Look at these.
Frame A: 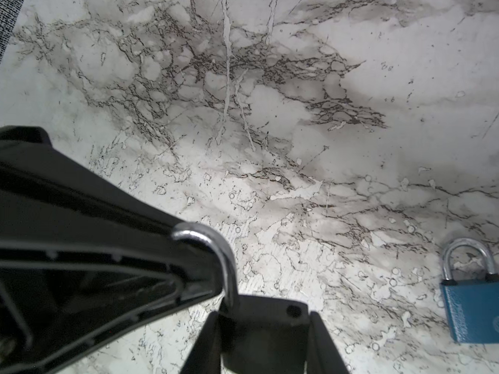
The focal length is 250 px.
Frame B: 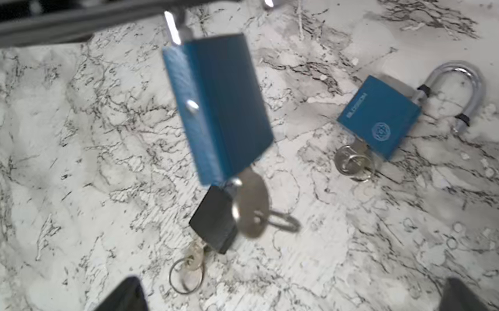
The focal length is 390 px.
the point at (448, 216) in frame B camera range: 205 mm
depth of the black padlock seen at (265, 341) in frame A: 84 mm
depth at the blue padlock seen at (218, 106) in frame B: 100 mm
